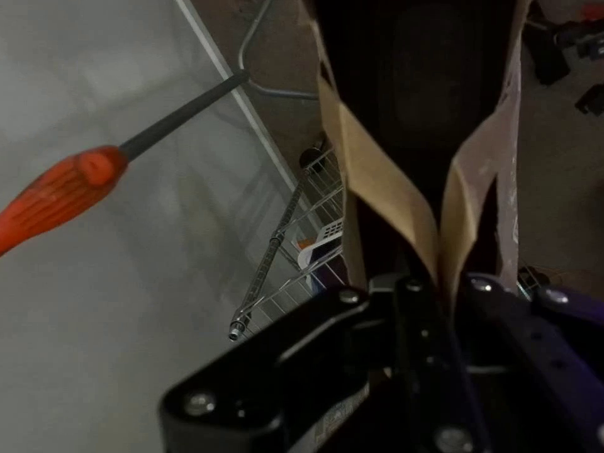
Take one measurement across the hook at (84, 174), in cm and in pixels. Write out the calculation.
Real span ≈ 2.4 cm
Edges: (72, 155), (100, 200)
Span in the image = √((100 - 72)² + (200 - 155)²) = 53 px
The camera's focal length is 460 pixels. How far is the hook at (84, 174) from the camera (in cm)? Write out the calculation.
Depth = focal length · real span / span in the image = 460 · 2.4 / 53 = 20.8 cm
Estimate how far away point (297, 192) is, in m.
1.26
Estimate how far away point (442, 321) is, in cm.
10.5
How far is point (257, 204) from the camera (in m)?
1.30
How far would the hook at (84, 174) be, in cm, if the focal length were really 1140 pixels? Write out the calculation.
Depth = focal length · real span / span in the image = 1140 · 2.4 / 53 = 51.6 cm
